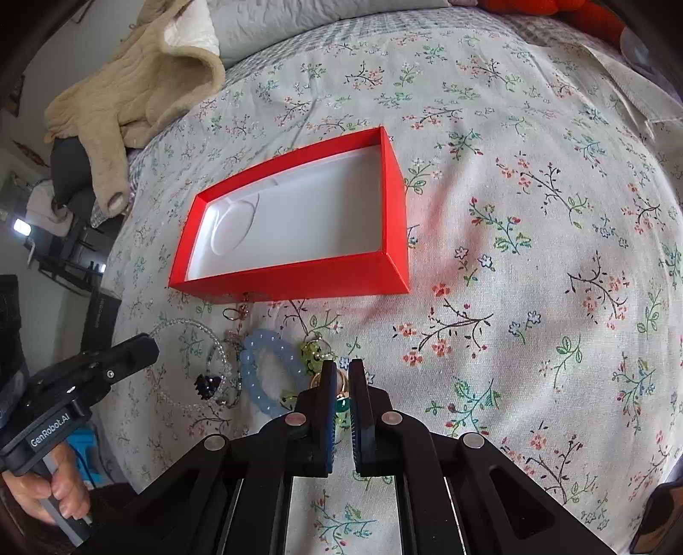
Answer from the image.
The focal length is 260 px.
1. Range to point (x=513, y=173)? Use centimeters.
15.4
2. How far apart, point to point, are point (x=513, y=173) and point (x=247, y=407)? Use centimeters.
27.4
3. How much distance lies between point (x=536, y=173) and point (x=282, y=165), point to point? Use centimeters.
19.7
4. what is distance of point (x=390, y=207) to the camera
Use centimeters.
12.4
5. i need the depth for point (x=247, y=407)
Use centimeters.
18.3
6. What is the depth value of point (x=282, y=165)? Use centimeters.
17.4
